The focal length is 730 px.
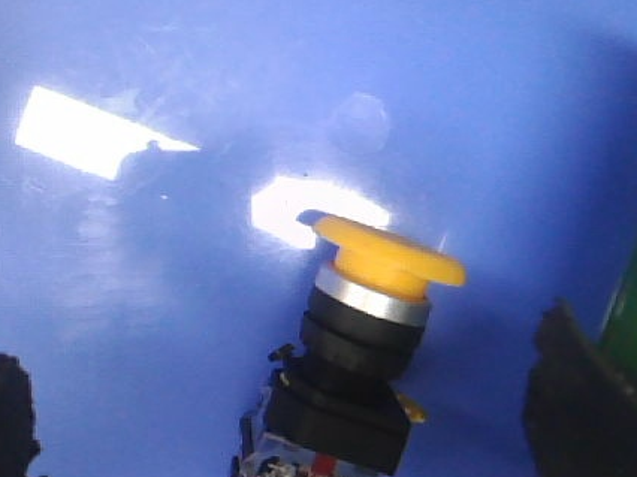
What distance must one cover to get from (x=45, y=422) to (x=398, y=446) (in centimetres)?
9.2

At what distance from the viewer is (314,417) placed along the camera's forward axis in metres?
0.172

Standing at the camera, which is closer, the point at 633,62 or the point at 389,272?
the point at 389,272

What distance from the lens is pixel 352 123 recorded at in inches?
7.74

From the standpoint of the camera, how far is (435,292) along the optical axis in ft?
0.665

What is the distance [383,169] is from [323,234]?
1.20 inches

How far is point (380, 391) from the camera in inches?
6.96

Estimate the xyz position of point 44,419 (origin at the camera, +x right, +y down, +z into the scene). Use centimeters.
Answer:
(-7.2, 4.7, 19.1)

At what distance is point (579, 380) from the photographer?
0.108 metres

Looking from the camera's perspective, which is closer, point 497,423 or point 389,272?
point 389,272

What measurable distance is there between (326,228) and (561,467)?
84 millimetres

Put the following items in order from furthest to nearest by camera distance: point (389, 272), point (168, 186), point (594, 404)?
point (168, 186) > point (389, 272) > point (594, 404)

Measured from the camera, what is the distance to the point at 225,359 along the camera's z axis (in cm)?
19.6

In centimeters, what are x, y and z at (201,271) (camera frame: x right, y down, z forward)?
(-3.1, 0.9, 19.4)

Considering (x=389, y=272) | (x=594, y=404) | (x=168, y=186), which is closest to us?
(x=594, y=404)

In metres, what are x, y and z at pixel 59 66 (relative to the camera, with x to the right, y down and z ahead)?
(-0.067, -0.044, 0.185)

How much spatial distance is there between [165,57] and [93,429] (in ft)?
0.327

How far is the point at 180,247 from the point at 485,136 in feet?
0.287

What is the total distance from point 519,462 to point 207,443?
87 mm

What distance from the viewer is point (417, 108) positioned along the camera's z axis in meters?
0.199

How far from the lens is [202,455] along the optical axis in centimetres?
19.7

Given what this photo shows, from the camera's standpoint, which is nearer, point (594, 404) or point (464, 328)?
point (594, 404)

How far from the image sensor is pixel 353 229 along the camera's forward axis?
176 millimetres
